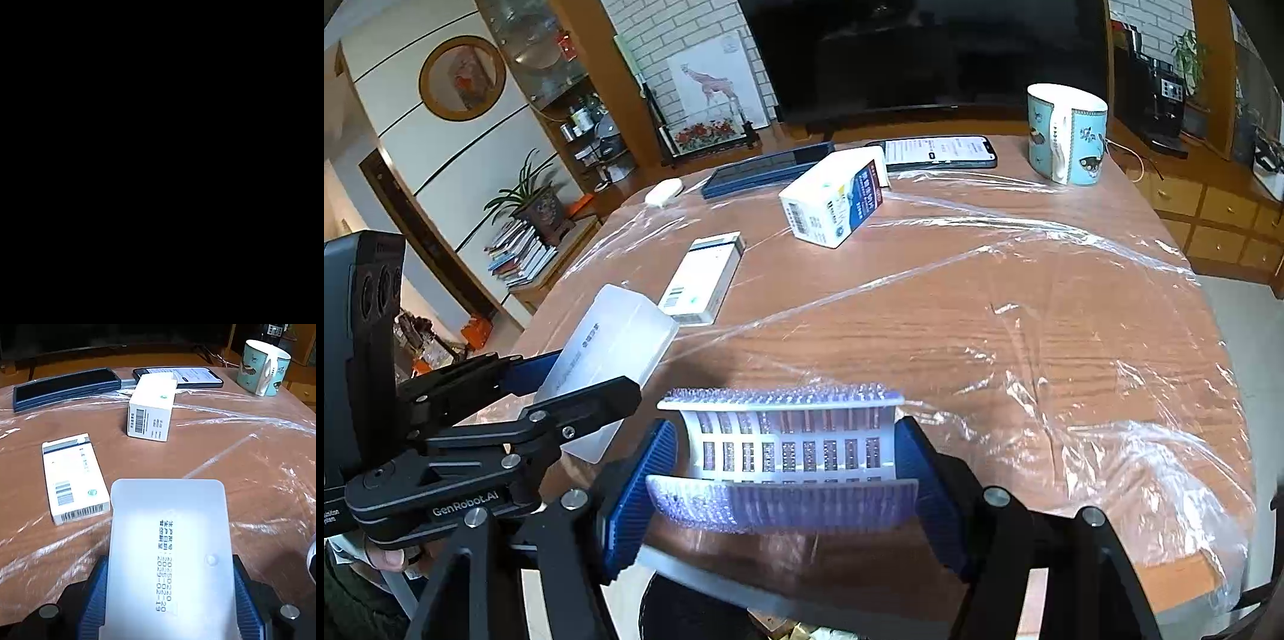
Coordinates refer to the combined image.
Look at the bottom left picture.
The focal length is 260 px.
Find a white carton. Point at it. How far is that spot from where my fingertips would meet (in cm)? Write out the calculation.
Where the fingertips would meet: at (167, 568), depth ≈ 13.1 cm
White carton: at (151, 410), depth ≈ 25.7 cm
Forward = object depth − fingertip depth = 25.7 − 13.1 = 12.6 cm
Right of the fingertips ≈ -1.6 cm
Down from the fingertips ≈ -12.8 cm
Total distance = √(forward² + right² + down²) = √(12.6² + (-1.6)² + (-12.8)²) = 18.0 cm
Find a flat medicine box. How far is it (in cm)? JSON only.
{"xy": [75, 478], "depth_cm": 21.6}
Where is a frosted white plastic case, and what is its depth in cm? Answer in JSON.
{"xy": [170, 545], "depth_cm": 10.5}
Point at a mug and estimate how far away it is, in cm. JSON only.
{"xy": [262, 367], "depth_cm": 36.5}
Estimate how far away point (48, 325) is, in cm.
88.2
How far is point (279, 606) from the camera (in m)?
0.077
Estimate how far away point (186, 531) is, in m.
0.109
